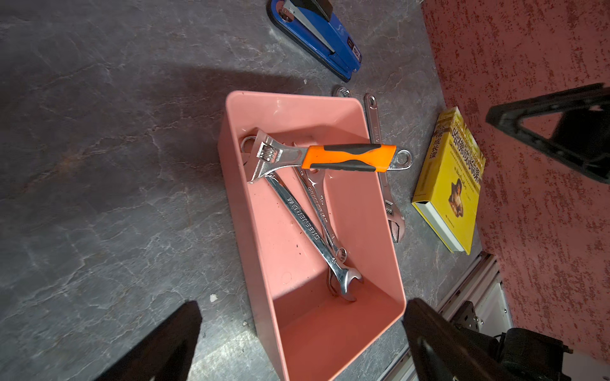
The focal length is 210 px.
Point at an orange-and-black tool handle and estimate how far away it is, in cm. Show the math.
Location: (369, 157)
Opposite edges: (306, 154), (392, 158)
Size in the image = √((392 - 306)² + (158 - 154)²) = 86 px
Real size ≈ 9.4 cm
Depth = focal length × real size / size in the image = 210 × 9.4 / 86 = 23.0 cm
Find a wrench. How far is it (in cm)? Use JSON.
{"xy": [346, 273], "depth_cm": 27.0}
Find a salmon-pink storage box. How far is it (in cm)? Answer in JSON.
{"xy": [314, 330], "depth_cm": 23.7}
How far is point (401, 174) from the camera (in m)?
0.421
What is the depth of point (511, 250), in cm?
58.1
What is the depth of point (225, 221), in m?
0.230
